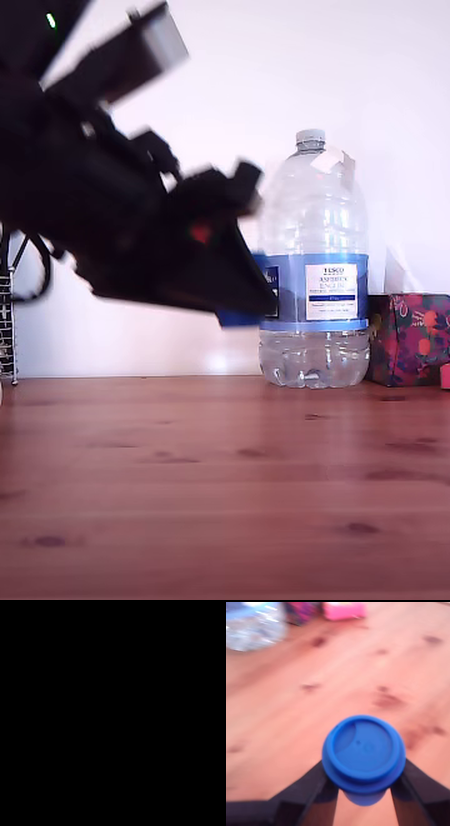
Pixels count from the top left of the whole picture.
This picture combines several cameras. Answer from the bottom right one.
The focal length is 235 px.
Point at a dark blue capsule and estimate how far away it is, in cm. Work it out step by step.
Position in the image: (363, 751)
Edges: (336, 784), (392, 727)
Apparent span = sqrt((392 - 336)^2 + (784 - 727)^2) = 80 px
Physical span: about 3.4 cm
Depth = focal length * physical span / apparent span = 235 * 3.4 / 80 = 10.0 cm
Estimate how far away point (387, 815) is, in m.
0.253
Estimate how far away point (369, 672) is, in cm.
42.3
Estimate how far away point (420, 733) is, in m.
0.324
